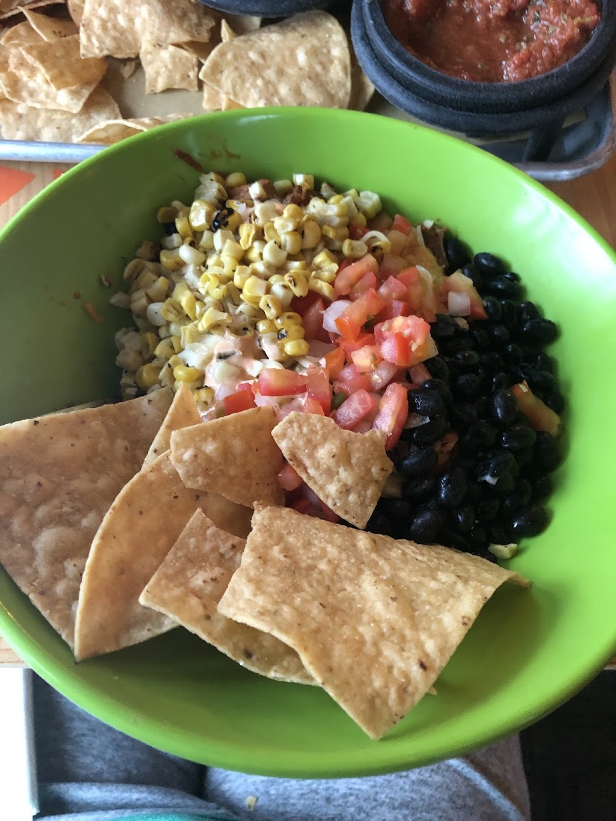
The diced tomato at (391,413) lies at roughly thirty centimetres from the camera.
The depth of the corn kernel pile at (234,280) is thirty-three centimetres.
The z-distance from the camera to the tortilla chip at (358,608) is twenty-seven centimetres.
